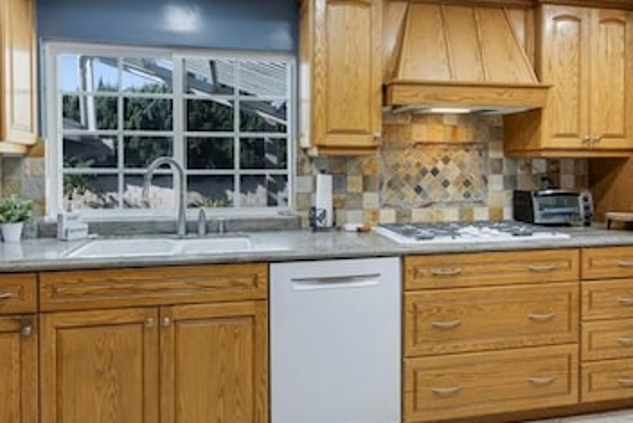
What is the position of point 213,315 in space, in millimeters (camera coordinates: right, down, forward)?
(-444, 437, 2156)

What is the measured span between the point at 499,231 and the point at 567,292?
0.45 m

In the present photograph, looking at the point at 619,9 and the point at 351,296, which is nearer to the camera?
the point at 351,296

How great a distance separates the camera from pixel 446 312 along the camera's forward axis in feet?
7.88

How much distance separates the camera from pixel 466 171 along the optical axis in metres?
3.08

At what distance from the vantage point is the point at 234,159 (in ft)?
9.47

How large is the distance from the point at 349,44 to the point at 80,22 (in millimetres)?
1445

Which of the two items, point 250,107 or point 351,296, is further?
point 250,107

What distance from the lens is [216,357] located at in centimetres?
218

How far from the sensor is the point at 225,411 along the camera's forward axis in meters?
2.22

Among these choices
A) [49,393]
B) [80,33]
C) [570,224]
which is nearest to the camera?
[49,393]

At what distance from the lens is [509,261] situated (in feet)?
8.02

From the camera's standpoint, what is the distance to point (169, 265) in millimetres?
2086

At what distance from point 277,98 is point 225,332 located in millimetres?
1412

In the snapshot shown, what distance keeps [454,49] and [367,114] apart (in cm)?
63

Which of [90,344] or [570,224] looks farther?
[570,224]

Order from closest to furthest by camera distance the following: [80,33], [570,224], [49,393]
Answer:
[49,393]
[80,33]
[570,224]

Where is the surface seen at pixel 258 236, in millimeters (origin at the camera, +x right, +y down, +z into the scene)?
(-320, 127, 2704)

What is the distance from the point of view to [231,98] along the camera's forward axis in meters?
2.85

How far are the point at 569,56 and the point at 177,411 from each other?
2726 mm

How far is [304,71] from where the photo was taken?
104 inches

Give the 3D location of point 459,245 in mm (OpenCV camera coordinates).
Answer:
(682, 154, 2373)

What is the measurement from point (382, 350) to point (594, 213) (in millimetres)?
1864
